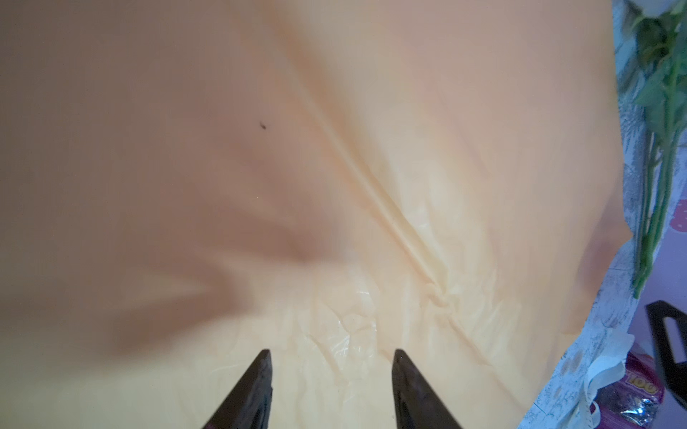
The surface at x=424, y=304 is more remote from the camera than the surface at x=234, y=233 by 66 millimeters.
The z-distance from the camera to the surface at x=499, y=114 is 163 millimeters.
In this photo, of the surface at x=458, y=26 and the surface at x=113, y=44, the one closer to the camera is the surface at x=113, y=44.
